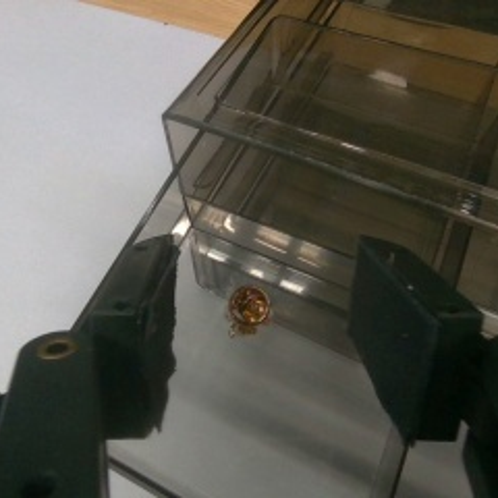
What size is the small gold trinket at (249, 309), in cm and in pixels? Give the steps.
Real size ≈ 1.2 cm
Opposite edges: (249, 287), (249, 333)
Apparent size = 333 − 287 = 46 px
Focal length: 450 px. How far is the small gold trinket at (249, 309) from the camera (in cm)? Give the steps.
Distance from the camera = focal length × real size ÷ apparent size = 450 × 1.2 ÷ 46 = 11.7 cm
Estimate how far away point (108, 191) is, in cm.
24.1
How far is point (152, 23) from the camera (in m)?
0.32
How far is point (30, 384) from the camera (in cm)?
6.3
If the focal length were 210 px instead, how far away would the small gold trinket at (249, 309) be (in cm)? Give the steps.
Distance from the camera = focal length × real size ÷ apparent size = 210 × 1.2 ÷ 46 = 5.5 cm
